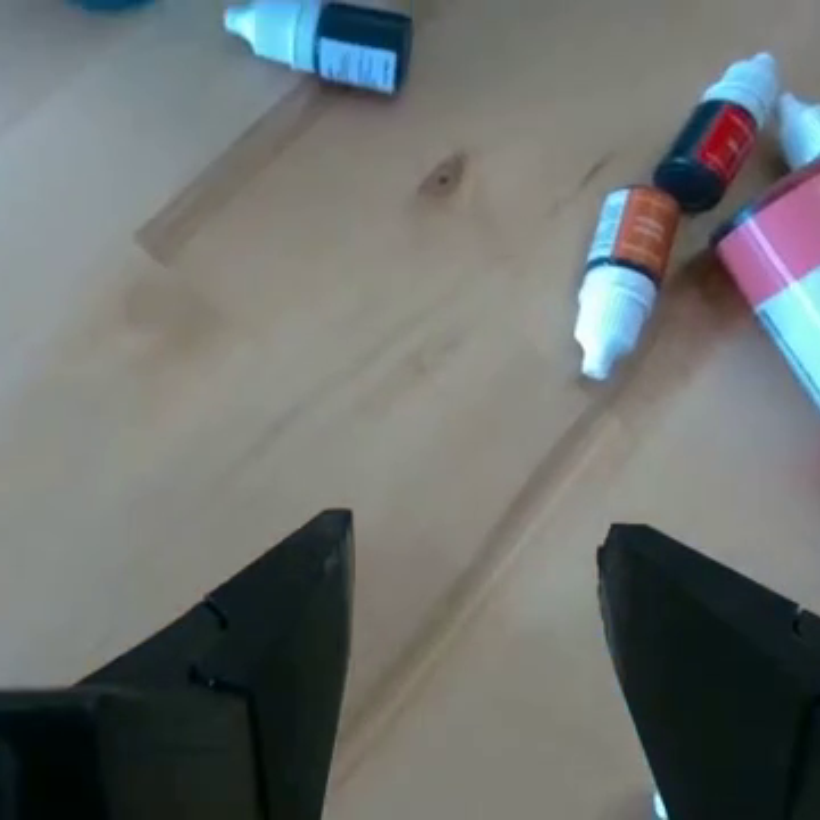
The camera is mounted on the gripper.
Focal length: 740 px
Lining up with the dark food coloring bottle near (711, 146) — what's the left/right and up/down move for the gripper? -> 6.4 cm to the right and 5.6 cm up, then it's aligned.
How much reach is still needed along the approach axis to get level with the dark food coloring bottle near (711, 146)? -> About 10.1 cm.
